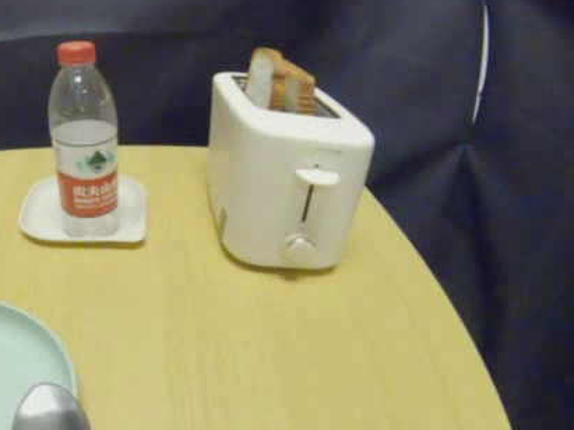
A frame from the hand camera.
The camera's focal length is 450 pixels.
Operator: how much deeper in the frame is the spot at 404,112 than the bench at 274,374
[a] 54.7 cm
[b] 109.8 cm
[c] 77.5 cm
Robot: [a] 54.7 cm
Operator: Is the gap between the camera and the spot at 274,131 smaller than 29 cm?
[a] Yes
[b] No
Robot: [b] No
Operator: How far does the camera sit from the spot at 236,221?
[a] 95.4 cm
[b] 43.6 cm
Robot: [b] 43.6 cm
